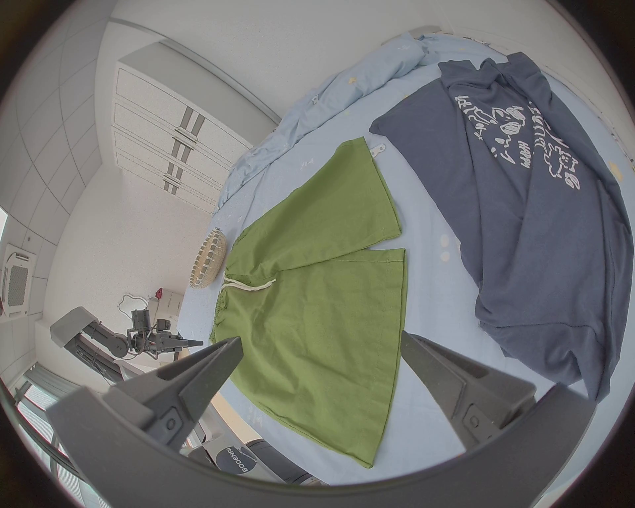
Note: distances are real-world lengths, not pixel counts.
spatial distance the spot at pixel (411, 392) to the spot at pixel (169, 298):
3568 mm.
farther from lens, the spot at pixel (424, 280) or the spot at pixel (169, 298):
The spot at pixel (169, 298).
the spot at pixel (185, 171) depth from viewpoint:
1492 mm.
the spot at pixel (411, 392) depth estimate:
130 mm.
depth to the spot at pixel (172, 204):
1976 mm.
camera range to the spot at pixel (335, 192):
319 mm.
